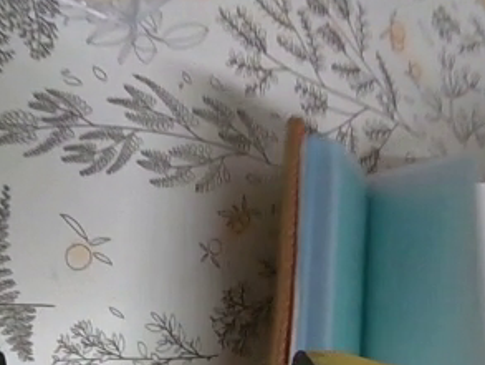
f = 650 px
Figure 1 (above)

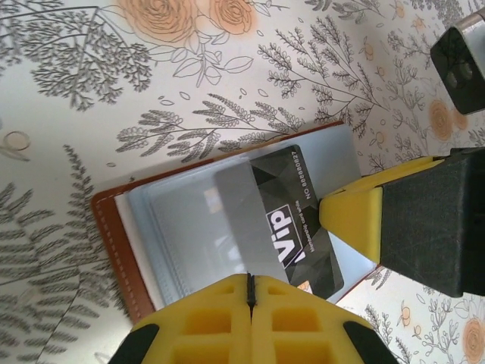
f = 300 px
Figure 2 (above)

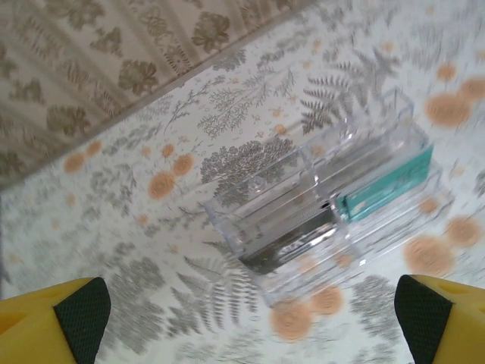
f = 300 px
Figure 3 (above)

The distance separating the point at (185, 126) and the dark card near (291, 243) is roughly 25.7 centimetres.
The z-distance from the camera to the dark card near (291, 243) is 26.7 centimetres.
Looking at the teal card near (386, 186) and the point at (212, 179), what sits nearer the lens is the teal card near (386, 186).
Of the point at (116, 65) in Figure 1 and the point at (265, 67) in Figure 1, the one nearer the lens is the point at (116, 65) in Figure 1.
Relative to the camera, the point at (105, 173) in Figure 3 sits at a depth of 44.9 centimetres.
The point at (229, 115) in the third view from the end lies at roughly 23.6 centimetres from the camera.
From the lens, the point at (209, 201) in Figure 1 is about 22.5 centimetres away.
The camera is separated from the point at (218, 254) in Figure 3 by 34.5 centimetres.
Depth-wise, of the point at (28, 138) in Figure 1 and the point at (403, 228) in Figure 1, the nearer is the point at (28, 138) in Figure 1.
